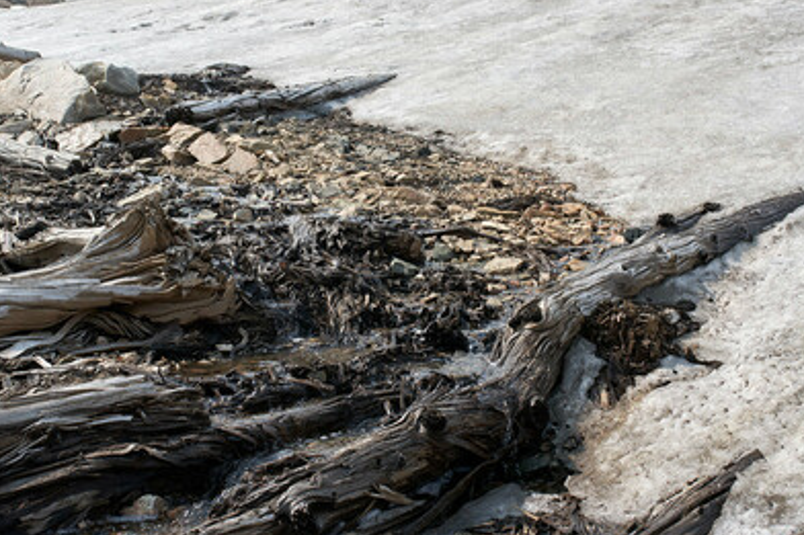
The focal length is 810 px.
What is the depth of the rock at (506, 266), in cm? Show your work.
Edge pixels: (484, 265), (524, 265)
Real span ≈ 31.2 cm
Span in the image = 524 - 484 = 40 px
Depth = focal length * real span / span in the image = 810 * 31.2 / 40 = 631.8 cm
